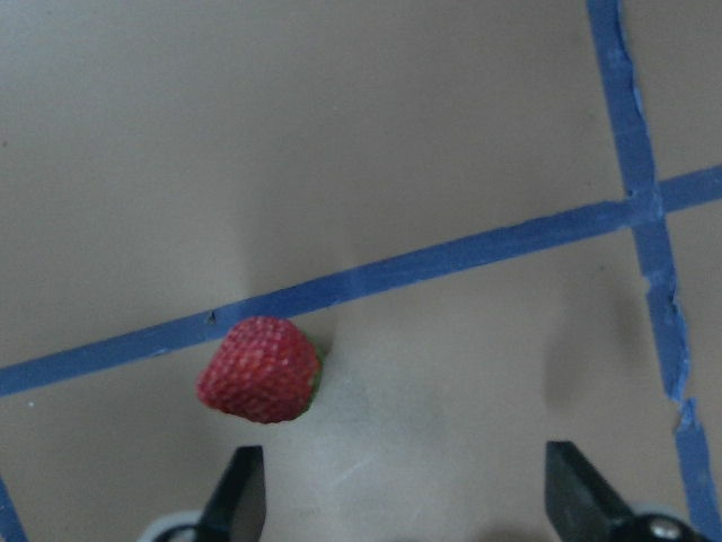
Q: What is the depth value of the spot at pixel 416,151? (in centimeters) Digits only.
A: 15.8
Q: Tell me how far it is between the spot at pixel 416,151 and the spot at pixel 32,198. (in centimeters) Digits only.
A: 12.5
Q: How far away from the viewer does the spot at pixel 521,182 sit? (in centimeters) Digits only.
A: 15.7
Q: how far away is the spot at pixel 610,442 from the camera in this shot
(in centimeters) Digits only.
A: 16.8
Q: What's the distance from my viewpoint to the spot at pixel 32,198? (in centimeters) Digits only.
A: 16.9
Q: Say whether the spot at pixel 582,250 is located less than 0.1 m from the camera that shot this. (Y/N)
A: N
